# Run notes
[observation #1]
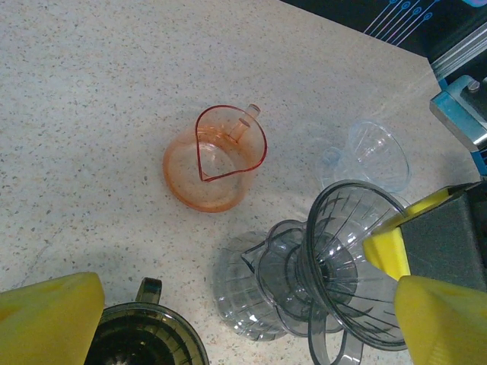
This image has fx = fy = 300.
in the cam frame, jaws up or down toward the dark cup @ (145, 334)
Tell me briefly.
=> The answer is down.
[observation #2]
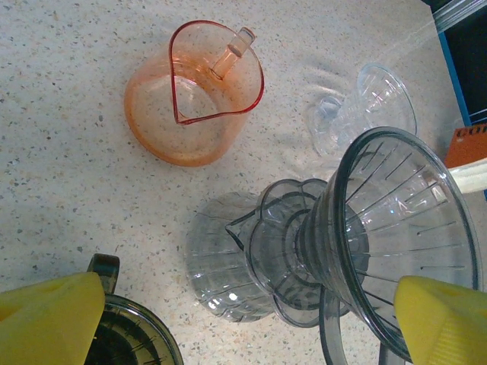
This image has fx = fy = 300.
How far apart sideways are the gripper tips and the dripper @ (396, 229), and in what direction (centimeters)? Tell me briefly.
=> Around 9.1 cm right.
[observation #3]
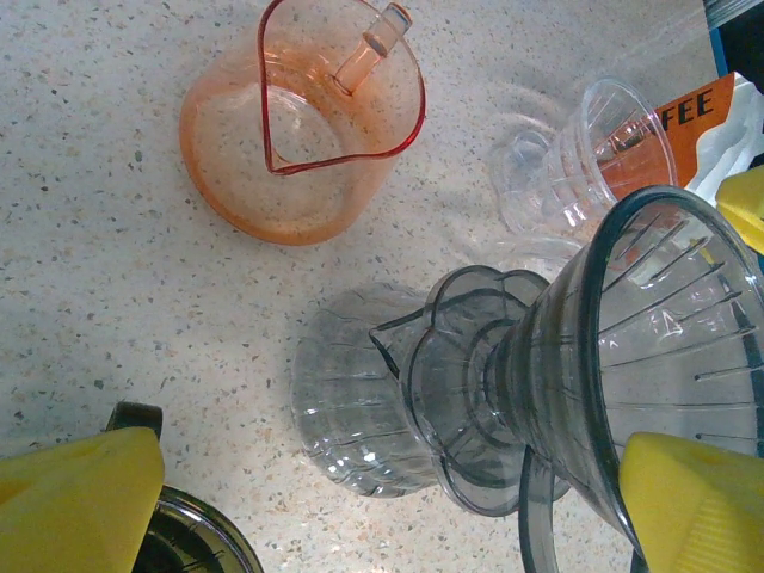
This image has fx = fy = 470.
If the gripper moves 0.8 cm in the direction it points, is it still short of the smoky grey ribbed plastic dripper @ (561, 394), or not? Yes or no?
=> Yes
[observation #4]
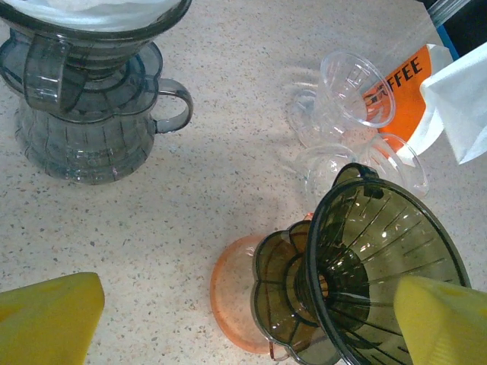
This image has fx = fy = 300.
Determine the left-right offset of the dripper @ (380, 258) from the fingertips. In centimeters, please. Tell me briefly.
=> From here, 8.7 cm right.
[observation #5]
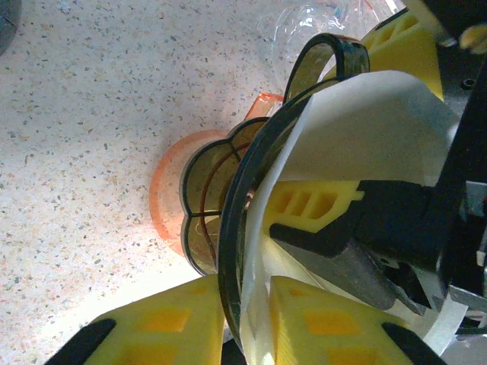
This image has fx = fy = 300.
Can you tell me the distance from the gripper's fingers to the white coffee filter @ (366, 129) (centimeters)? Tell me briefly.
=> The gap is 6.7 cm.
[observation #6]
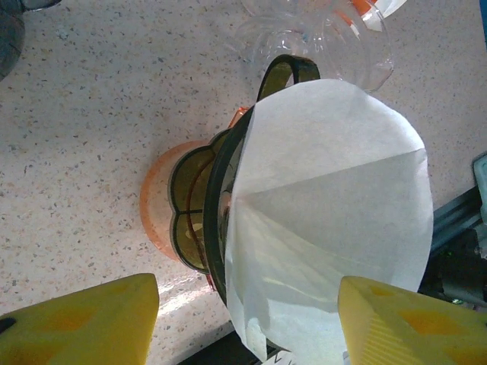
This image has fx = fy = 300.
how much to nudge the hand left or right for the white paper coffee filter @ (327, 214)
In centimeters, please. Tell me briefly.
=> My estimate is 3.2 cm right.
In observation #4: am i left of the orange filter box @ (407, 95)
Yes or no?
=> Yes
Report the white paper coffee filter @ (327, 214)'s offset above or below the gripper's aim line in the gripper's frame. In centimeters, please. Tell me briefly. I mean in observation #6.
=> Approximately 0.8 cm up.
